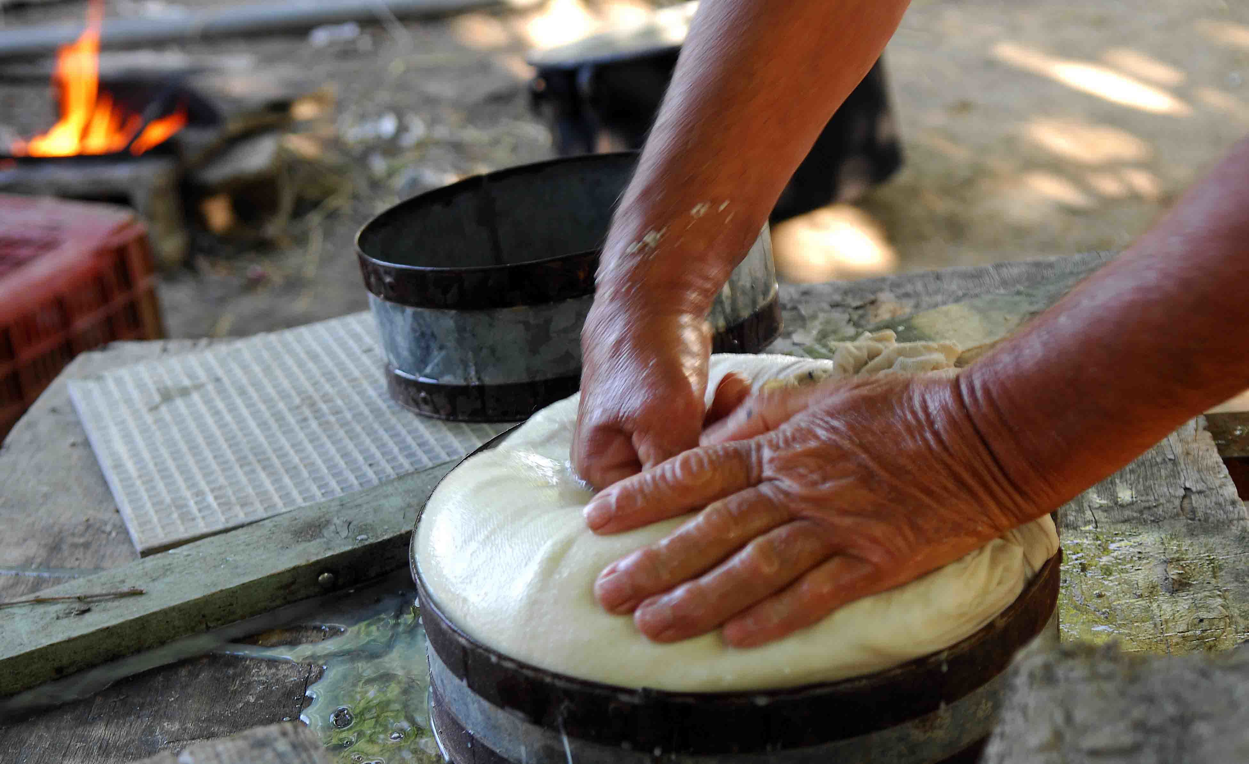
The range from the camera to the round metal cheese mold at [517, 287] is 926 millimetres.
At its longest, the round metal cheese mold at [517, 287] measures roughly 252 millimetres.
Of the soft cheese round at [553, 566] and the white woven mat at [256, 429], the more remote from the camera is the white woven mat.
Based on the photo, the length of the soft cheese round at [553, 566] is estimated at 263 millimetres.
